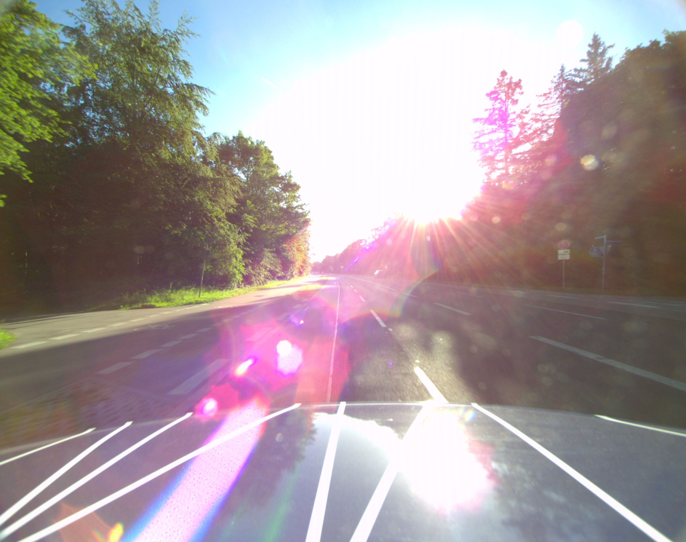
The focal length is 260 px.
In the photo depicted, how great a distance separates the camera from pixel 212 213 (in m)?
20.5

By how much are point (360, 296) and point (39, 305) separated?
17543 millimetres

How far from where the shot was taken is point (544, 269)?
20.1 m

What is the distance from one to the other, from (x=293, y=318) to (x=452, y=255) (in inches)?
1107

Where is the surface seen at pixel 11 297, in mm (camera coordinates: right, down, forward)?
(-16583, 1328, 12803)

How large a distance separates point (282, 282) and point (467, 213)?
26.8 m

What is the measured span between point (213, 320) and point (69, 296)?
10855 mm

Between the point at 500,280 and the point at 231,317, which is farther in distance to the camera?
the point at 500,280

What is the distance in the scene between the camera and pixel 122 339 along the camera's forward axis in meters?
6.54

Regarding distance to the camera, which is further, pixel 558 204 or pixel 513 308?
pixel 558 204

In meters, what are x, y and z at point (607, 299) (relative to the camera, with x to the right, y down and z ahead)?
(13.43, 1.44, 12.96)

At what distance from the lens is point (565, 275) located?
62.7ft

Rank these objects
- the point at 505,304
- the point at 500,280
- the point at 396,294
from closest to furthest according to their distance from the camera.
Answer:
the point at 505,304 < the point at 396,294 < the point at 500,280

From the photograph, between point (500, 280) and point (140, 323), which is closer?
point (140, 323)

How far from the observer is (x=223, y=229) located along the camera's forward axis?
728 inches

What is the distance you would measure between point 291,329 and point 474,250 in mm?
26241

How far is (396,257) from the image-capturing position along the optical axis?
6257 cm

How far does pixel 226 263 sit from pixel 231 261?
59 cm

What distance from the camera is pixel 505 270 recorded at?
25748 mm

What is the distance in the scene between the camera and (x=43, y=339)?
265 inches

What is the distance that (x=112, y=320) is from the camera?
929 centimetres

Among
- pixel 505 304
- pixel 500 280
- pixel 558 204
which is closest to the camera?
pixel 505 304

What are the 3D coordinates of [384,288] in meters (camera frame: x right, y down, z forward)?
(3.68, 1.52, 22.57)
